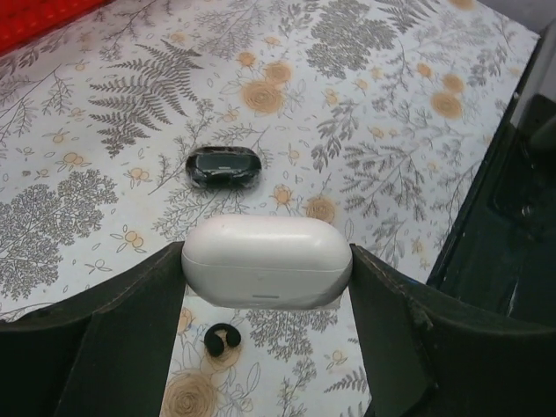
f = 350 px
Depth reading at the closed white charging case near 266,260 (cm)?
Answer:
About 12.4cm.
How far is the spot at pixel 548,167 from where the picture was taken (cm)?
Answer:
About 37.6cm.
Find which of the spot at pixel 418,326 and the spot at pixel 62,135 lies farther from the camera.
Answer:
The spot at pixel 62,135.
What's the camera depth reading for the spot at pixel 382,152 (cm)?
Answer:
About 36.5cm.
